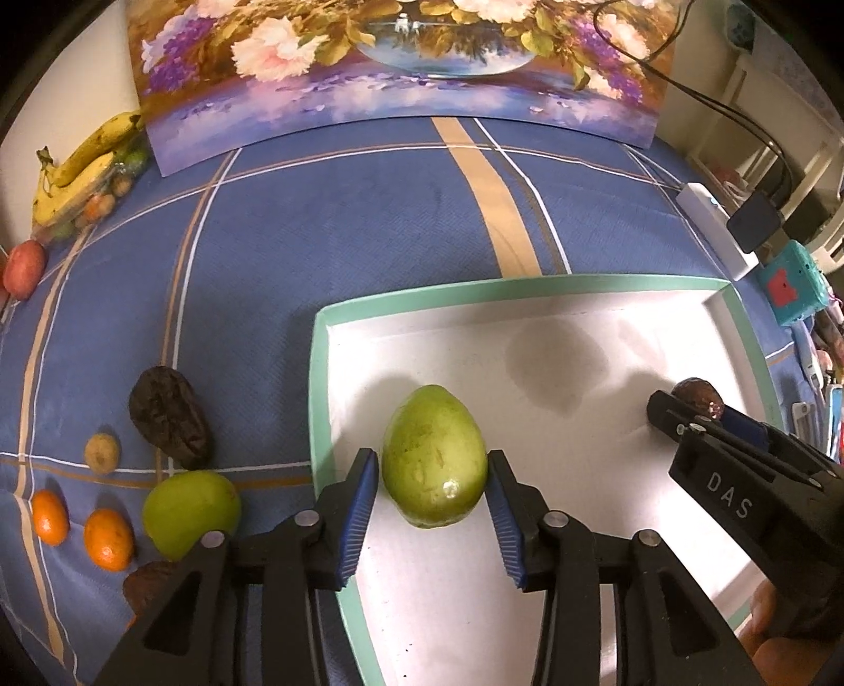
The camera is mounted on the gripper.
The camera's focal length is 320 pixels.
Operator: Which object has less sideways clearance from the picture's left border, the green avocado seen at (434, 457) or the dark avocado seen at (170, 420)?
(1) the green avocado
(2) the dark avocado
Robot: 2
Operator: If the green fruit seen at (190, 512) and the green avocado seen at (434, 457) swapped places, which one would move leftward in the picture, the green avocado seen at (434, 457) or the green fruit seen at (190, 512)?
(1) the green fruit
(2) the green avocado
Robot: 2
